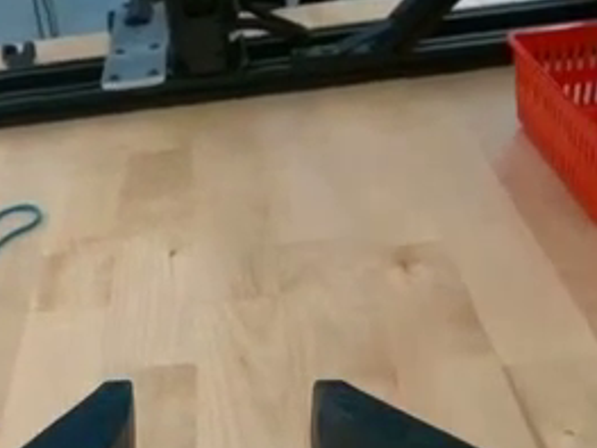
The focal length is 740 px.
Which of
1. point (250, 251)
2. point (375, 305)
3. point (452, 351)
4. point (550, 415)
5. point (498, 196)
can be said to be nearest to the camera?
point (550, 415)

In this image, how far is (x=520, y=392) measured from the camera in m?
0.338

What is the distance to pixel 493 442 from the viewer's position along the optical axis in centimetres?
31.6

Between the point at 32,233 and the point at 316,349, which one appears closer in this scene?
the point at 316,349

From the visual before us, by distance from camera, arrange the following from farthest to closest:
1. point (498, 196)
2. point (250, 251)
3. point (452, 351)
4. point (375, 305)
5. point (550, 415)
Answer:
point (498, 196) > point (250, 251) > point (375, 305) > point (452, 351) > point (550, 415)

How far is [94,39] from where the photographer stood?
2.312 feet

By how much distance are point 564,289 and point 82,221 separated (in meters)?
0.277

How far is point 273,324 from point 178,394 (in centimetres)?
6.5

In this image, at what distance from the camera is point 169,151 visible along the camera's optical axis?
52.5 cm

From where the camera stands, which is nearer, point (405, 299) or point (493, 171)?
point (405, 299)

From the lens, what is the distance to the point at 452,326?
373 mm

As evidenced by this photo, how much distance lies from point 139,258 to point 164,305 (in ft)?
0.157

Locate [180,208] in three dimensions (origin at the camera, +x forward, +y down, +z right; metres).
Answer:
(0.467, -0.010, -0.076)

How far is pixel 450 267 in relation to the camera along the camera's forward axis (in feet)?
1.350

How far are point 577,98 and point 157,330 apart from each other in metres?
0.324

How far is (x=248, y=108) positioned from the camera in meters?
0.573

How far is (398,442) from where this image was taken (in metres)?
0.084

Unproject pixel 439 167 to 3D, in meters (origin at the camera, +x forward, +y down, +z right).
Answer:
(0.491, -0.034, 0.085)

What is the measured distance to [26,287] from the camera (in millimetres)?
406

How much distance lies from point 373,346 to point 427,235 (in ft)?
0.315

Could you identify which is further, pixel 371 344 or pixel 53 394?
pixel 371 344

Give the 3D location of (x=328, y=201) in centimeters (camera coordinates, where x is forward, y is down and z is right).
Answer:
(46.5, -1.3, 1.6)

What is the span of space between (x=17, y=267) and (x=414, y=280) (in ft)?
0.747
